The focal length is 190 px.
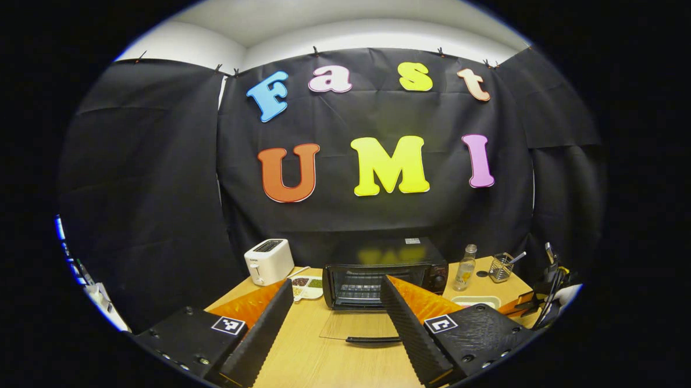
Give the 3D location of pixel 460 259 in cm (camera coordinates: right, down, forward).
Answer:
(54.7, 34.4, 70.4)

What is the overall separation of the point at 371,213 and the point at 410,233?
196 millimetres

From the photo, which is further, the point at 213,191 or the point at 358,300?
the point at 213,191

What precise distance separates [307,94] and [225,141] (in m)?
0.50

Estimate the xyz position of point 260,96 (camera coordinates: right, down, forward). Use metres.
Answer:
(-0.449, -0.608, 0.803)

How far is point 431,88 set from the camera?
0.72 meters

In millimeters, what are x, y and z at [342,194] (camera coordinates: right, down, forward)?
(-11, 4, 777)

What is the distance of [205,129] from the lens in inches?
26.47

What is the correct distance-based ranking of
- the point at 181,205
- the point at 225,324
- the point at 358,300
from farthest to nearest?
the point at 181,205, the point at 358,300, the point at 225,324

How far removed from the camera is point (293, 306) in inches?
18.19

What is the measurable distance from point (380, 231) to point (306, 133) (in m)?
0.59

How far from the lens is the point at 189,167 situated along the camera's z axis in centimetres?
60.7

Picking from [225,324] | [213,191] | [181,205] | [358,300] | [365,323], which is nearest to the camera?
[225,324]

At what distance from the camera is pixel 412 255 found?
43.9 cm

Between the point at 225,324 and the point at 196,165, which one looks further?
the point at 196,165

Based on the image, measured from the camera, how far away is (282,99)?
819mm

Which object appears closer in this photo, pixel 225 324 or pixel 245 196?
pixel 225 324

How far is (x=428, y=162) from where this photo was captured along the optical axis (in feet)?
2.42

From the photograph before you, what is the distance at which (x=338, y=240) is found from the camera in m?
0.77

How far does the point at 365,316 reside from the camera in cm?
40.6

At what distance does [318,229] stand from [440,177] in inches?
23.12

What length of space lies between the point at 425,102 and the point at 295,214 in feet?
2.83

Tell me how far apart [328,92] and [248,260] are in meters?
0.91
